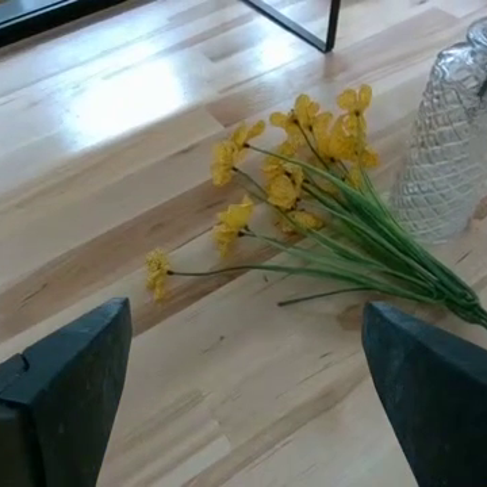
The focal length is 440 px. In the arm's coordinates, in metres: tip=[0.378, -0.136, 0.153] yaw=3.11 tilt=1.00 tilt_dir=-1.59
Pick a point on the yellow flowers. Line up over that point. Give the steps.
Yellow flowers: at (319, 203)
Where the gripper would land: (241, 457)
Error right in the image ≈ 0.065 m
Error up in the image ≈ 0.171 m
Image right, in the arm's axes = (cos(yaw), sin(yaw)) = (cos(3.11), sin(3.11)) = (-1.000, 0.032)
Image up, in the arm's axes = (-sin(yaw), cos(yaw)) = (-0.032, -1.000)
Move = error right · image right + error up · image up = 0.065 · (-1.000, 0.032) + 0.171 · (-0.032, -1.000) = (-0.070, -0.169) m
Goal = tip + move = (0.378, -0.136) + (-0.070, -0.169) = (0.308, -0.305) m
Length of the move = √((-0.070)² + (-0.169)²) = 0.183 m
Already lined up (within 0.02 m)? 0.183 ≥ 0.02, so no
